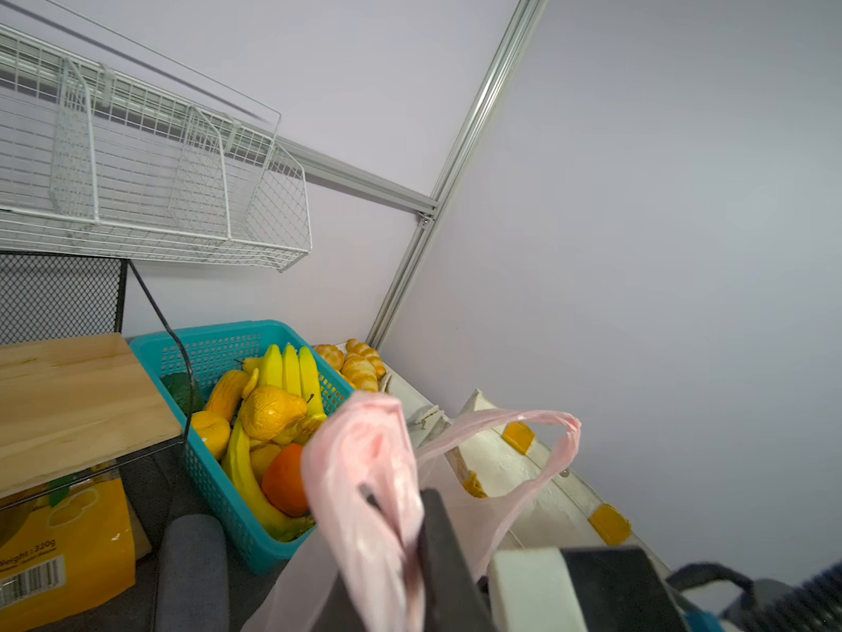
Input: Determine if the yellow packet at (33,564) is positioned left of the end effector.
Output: yes
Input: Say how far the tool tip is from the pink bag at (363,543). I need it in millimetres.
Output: The pink bag at (363,543) is 29 mm away.
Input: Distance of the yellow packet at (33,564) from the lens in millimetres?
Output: The depth is 270 mm.
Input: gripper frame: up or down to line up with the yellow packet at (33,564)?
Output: Move the gripper down.
